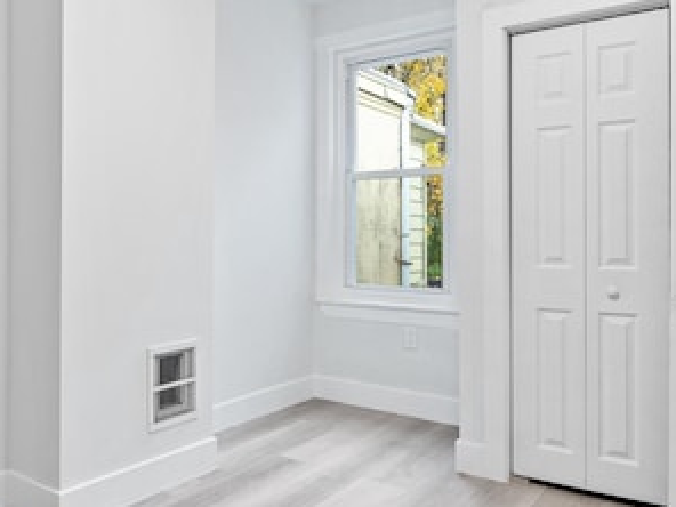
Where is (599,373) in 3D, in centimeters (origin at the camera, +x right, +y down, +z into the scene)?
(111, 50, 272)

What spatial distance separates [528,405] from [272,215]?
191 cm

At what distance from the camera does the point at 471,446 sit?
3.00 meters

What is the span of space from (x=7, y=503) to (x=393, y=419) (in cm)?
203

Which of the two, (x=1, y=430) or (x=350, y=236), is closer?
(x=1, y=430)

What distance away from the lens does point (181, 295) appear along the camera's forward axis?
297 centimetres

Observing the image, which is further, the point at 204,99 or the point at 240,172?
the point at 240,172

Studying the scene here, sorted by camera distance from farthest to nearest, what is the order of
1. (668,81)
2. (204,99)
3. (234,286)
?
1. (234,286)
2. (204,99)
3. (668,81)

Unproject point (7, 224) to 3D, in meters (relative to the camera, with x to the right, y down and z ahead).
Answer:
(-1.34, -0.12, 2.70)

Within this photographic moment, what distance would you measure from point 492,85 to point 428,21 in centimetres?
113

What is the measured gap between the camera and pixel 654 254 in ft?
8.42

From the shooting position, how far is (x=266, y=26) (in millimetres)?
3943

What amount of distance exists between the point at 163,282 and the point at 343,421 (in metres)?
1.50

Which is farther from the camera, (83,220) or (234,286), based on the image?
(234,286)

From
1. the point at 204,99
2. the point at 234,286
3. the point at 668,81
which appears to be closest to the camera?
the point at 668,81

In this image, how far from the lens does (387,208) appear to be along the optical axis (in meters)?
4.19

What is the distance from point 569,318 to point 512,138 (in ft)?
2.74

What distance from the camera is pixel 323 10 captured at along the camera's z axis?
427 centimetres

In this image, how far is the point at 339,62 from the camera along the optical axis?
4272 millimetres

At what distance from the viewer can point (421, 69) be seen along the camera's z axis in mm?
4087

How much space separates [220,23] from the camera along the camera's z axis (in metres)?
3.65

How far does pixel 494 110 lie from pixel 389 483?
1727 millimetres

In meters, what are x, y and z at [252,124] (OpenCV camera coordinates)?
(-0.50, -0.77, 3.86)
